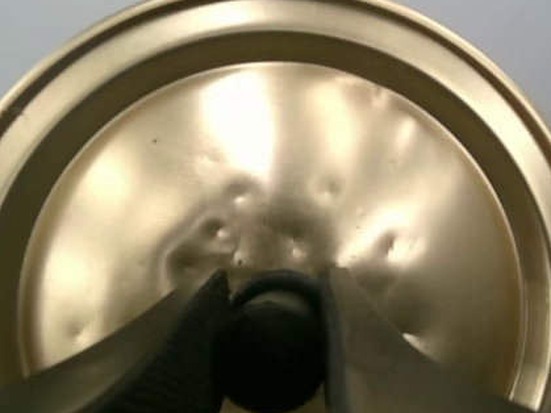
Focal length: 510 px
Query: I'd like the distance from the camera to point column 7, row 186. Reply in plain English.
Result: The estimated depth of point column 7, row 186 from the camera is 16.5 cm.
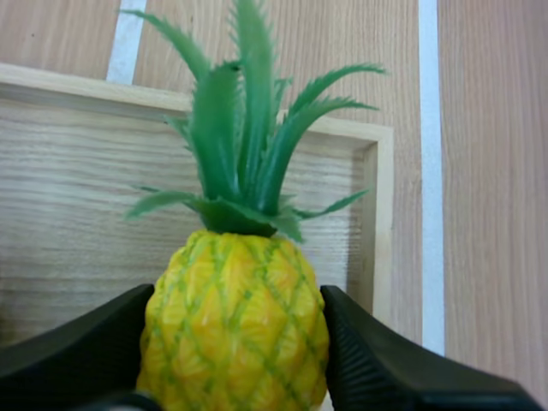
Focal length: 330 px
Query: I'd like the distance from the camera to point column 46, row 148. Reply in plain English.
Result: The estimated depth of point column 46, row 148 from the camera is 14.2 cm.
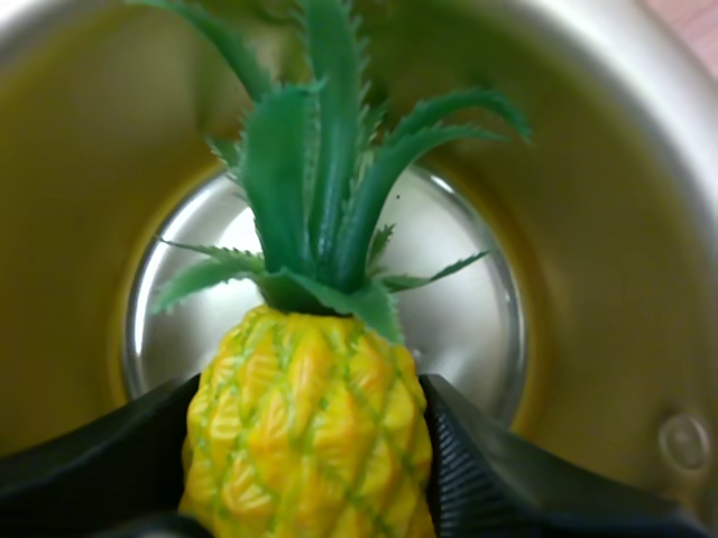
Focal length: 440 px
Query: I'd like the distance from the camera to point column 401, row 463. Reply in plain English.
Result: The estimated depth of point column 401, row 463 from the camera is 8.6 cm.
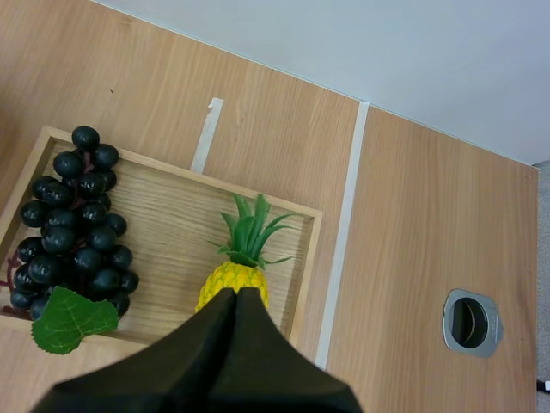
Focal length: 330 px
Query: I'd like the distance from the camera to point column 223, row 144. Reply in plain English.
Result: The estimated depth of point column 223, row 144 from the camera is 34.5 cm.
